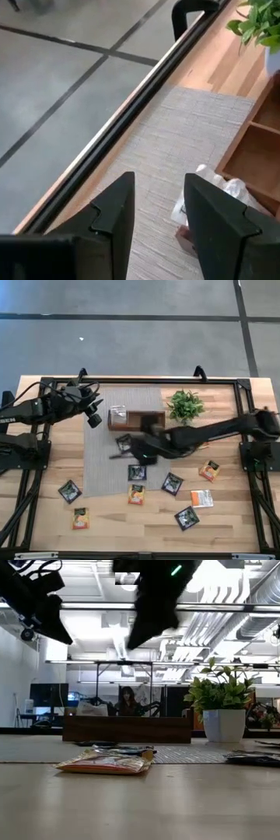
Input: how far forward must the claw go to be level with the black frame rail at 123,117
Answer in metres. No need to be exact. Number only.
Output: 0.31
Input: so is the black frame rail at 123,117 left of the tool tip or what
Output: yep
